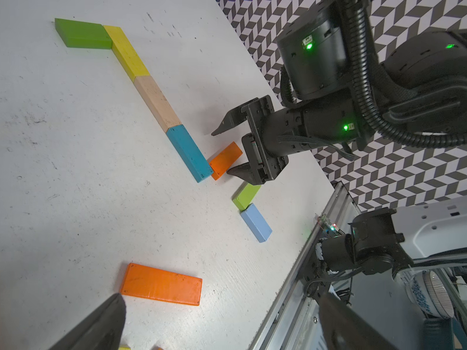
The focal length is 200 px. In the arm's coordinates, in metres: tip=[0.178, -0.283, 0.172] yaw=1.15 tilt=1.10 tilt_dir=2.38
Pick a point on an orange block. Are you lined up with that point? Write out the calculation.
Orange block: pixel (147, 282)
Going straight down, the gripper lands at: (132, 303)
Gap right in the image ~ 0.009 m
Gap up in the image ~ 0.018 m
Image right, in the arm's axes = (cos(yaw), sin(yaw)) = (cos(1.15), sin(1.15)) = (0.408, 0.913)
Image up, in the arm's axes = (-sin(yaw), cos(yaw)) = (-0.913, 0.408)
Move = gap right * image right + gap up * image up = 0.009 * (0.408, 0.913) + 0.018 * (-0.913, 0.408) = (-0.013, 0.016) m
Target = tip + move = (0.178, -0.283) + (-0.013, 0.016) = (0.165, -0.267) m
Length of the move = sqrt((-0.013)**2 + 0.016**2) = 0.021 m
Lined up (within 0.02 m)? 0.021 >= 0.02, so no
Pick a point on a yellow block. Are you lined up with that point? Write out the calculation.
Yellow block: pixel (131, 62)
Going straight down, the gripper lands at: (132, 303)
Gap right in the image ~ -0.069 m
Gap up in the image ~ 0.311 m
Image right, in the arm's axes = (cos(yaw), sin(yaw)) = (cos(1.15), sin(1.15)) = (0.408, 0.913)
Image up, in the arm's axes = (-sin(yaw), cos(yaw)) = (-0.913, 0.408)
Move = gap right * image right + gap up * image up = -0.069 * (0.408, 0.913) + 0.311 * (-0.913, 0.408) = (-0.312, 0.064) m
Target = tip + move = (0.178, -0.283) + (-0.312, 0.064) = (-0.134, -0.219) m
Length of the move = sqrt((-0.312)**2 + 0.064**2) = 0.318 m
Lined up (within 0.02 m)? 0.318 >= 0.02, so no
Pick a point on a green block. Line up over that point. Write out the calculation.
Green block: pixel (80, 34)
Going straight down, the gripper lands at: (132, 303)
Gap right in the image ~ -0.137 m
Gap up in the image ~ 0.306 m
Image right, in the arm's axes = (cos(yaw), sin(yaw)) = (cos(1.15), sin(1.15)) = (0.408, 0.913)
Image up, in the arm's axes = (-sin(yaw), cos(yaw)) = (-0.913, 0.408)
Move = gap right * image right + gap up * image up = -0.137 * (0.408, 0.913) + 0.306 * (-0.913, 0.408) = (-0.335, 0.000) m
Target = tip + move = (0.178, -0.283) + (-0.335, 0.000) = (-0.157, -0.283) m
Length of the move = sqrt((-0.335)**2 + 0.000**2) = 0.335 m
Lined up before the move (within 0.02 m)? 0.335 >= 0.02, so no
